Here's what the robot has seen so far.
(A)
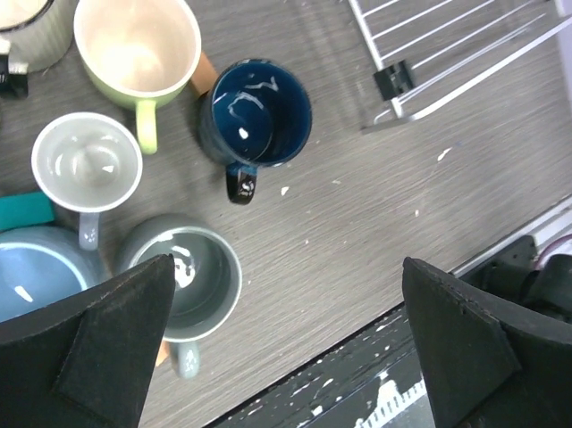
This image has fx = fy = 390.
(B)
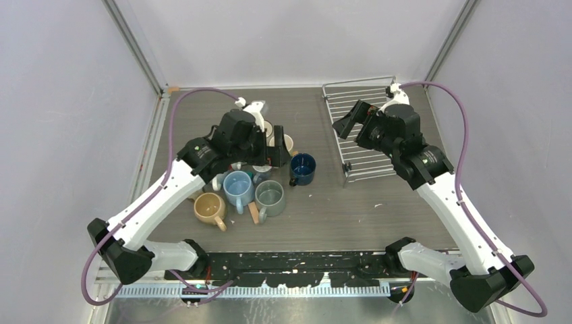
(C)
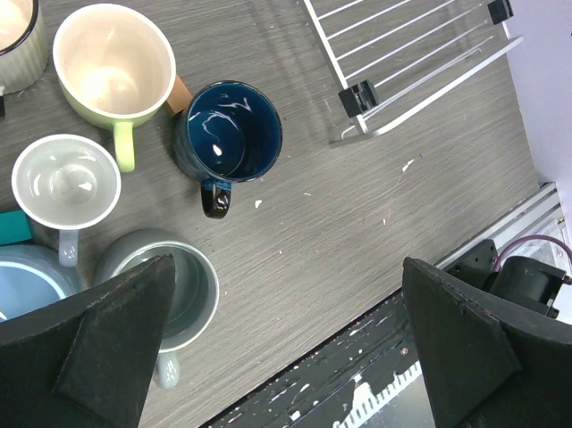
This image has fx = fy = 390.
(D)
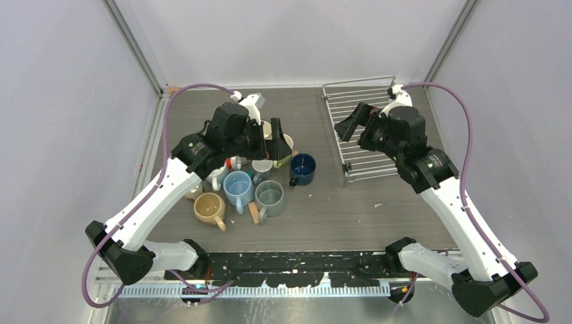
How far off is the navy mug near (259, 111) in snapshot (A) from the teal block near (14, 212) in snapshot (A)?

About 23.3 cm

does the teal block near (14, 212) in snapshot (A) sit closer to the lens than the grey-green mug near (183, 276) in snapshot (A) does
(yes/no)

Yes

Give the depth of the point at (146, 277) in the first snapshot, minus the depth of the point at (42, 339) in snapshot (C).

5.1 cm

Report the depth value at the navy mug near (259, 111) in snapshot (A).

About 39.7 cm

